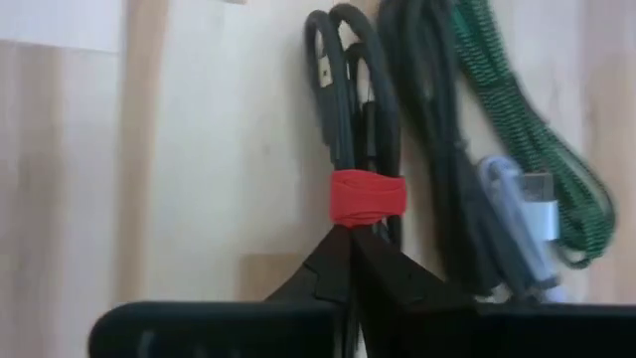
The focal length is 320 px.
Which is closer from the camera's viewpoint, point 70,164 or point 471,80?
point 70,164

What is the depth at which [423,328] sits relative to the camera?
0.049m

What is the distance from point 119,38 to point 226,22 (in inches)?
1.52

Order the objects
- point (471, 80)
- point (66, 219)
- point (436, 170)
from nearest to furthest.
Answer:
point (66, 219)
point (436, 170)
point (471, 80)

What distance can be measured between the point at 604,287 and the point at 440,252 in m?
0.104

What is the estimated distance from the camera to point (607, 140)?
175 mm

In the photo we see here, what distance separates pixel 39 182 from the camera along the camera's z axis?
0.107 metres

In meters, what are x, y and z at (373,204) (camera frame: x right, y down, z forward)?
(0.017, 0.008, 0.104)

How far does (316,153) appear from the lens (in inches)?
5.21

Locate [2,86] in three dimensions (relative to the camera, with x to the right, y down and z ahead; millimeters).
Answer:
(-105, -31, 106)

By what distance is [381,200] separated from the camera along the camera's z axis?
0.343 ft

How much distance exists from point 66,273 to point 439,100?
0.489ft

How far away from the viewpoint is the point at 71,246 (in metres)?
0.108

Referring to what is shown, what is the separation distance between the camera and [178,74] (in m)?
0.120

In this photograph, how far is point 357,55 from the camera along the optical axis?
12.2 cm

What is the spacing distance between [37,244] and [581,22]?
269mm

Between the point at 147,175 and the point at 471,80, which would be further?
the point at 471,80

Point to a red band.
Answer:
(368, 197)
